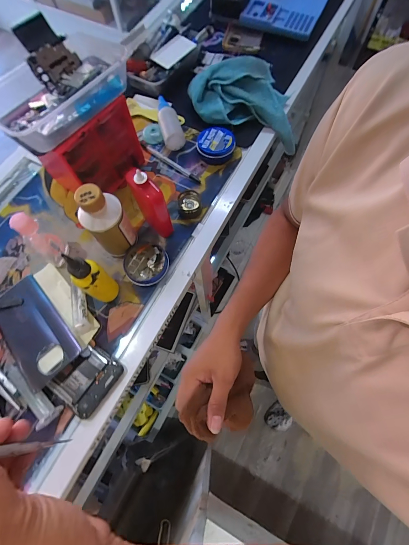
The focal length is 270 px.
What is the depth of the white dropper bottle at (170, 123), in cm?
49.4
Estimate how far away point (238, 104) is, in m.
0.47
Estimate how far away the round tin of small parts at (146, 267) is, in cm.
40.0
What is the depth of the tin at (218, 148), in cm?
47.5
